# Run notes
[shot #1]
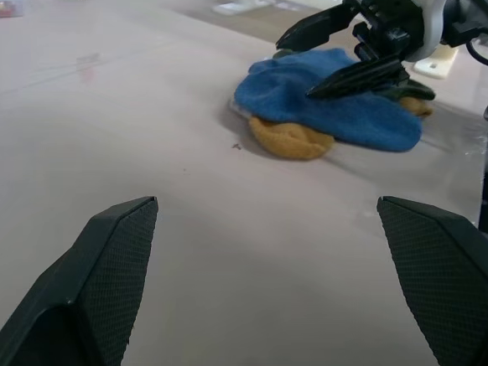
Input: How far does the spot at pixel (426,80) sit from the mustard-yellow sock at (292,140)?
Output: 278 millimeters
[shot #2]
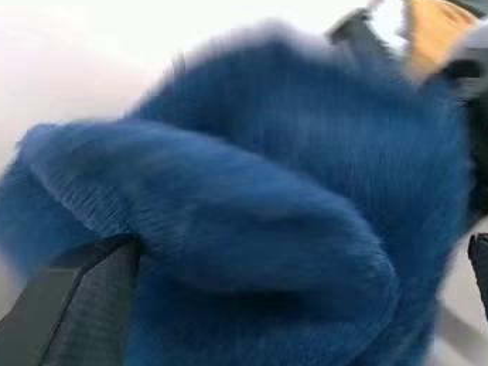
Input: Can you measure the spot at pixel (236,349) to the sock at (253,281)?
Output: 14 millimeters
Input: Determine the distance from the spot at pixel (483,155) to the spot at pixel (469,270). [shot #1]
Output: 285 millimeters
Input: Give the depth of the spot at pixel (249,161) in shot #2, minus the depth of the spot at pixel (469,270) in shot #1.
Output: 35 millimeters
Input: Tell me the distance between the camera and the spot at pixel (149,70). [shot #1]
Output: 345 millimeters
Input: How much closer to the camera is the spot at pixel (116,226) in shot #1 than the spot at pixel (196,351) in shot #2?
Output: 31 millimeters
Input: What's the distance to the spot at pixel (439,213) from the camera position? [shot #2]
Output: 111 millimeters
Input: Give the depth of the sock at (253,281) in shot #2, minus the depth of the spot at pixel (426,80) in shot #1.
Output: -324 millimeters
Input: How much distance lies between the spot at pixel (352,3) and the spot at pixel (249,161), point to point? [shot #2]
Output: 252 millimeters
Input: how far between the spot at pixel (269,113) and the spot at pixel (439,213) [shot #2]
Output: 41 millimeters
